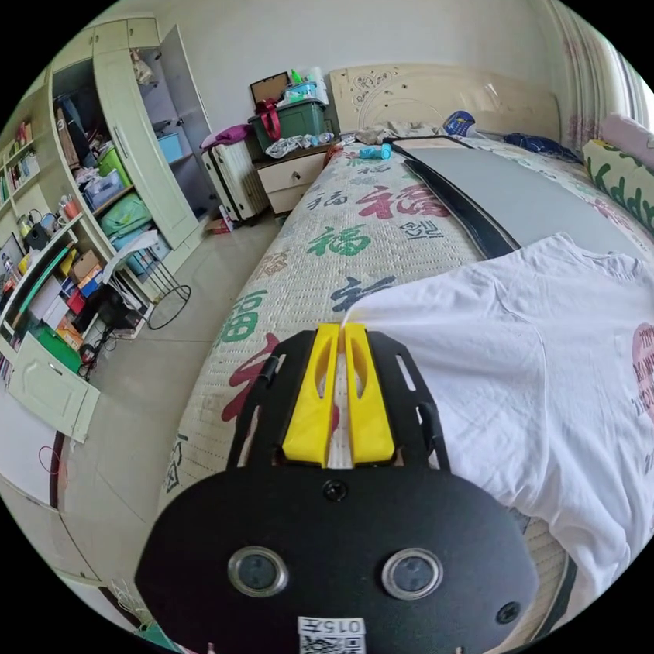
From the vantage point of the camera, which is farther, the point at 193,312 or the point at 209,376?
the point at 193,312

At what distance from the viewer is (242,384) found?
0.979 feet

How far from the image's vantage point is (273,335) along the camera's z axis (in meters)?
0.348

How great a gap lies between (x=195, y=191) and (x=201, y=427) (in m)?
3.647

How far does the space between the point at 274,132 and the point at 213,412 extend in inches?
95.73

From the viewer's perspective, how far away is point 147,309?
1.866 m

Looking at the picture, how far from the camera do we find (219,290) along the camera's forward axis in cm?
178.5

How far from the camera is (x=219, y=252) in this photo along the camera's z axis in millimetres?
2269

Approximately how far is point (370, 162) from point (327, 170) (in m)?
0.250

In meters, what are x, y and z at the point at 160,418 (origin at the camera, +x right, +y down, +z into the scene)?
(-1.110, 0.611, 1.126)

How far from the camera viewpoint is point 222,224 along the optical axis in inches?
97.08

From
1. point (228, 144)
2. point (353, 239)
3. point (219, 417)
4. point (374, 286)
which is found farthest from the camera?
point (228, 144)

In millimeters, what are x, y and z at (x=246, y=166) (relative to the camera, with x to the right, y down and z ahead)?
(-935, -1759, 1935)

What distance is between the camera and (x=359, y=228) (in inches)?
20.12

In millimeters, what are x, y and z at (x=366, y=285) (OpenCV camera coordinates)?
(69, -73, 374)

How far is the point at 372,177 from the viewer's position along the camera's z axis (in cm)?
79.4

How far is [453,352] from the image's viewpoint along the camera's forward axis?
0.225 m

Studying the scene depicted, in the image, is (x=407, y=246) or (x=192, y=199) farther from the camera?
(x=192, y=199)

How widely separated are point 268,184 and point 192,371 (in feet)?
5.828

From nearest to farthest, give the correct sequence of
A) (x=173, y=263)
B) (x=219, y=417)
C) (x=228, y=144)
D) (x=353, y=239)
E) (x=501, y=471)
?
1. (x=501, y=471)
2. (x=219, y=417)
3. (x=353, y=239)
4. (x=228, y=144)
5. (x=173, y=263)

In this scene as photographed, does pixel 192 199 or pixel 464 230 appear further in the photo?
pixel 192 199

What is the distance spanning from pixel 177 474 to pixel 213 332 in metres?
1.379

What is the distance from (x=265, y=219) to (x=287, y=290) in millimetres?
2495
